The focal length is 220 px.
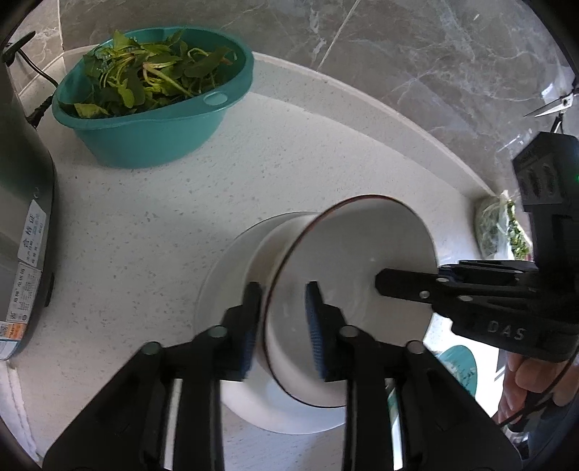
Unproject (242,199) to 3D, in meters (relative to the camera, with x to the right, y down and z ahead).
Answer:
(-0.041, -0.034, 0.226)

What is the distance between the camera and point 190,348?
71 mm

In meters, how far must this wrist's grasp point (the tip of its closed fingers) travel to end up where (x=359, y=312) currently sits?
0.066

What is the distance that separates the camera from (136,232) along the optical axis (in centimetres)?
17.8

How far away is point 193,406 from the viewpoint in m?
0.042

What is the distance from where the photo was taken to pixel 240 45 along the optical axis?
0.598 ft

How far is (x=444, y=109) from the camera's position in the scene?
0.267 meters

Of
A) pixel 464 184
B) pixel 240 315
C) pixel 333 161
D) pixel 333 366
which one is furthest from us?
pixel 464 184

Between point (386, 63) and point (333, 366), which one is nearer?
point (333, 366)

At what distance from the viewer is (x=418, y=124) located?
31.4 centimetres

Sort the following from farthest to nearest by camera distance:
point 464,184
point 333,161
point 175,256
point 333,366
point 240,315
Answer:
point 464,184 > point 333,161 > point 175,256 > point 240,315 > point 333,366

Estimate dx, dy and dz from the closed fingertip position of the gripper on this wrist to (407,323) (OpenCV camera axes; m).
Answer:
(0.095, 0.034, 0.009)

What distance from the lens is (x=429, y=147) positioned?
0.336 m

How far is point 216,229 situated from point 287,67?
243 mm

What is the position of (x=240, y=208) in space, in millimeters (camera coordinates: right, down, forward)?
(-42, -24, 223)

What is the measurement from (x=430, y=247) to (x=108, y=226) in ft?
0.908

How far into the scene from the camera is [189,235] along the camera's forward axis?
0.644ft

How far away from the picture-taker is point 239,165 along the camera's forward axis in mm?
239

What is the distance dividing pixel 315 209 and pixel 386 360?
203mm

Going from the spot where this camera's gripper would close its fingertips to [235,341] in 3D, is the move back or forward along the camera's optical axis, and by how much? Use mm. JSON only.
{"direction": "back", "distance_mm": 56}

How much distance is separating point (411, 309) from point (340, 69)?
32.0 centimetres

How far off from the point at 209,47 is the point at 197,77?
0.250 ft

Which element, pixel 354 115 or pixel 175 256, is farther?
pixel 354 115

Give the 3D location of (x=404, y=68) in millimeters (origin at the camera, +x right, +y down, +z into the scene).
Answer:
(183, -245, 228)

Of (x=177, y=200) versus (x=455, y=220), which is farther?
(x=455, y=220)

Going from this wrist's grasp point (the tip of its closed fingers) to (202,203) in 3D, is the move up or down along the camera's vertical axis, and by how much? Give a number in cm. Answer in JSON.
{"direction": "up", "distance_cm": 6.4}

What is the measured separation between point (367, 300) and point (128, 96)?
256 millimetres
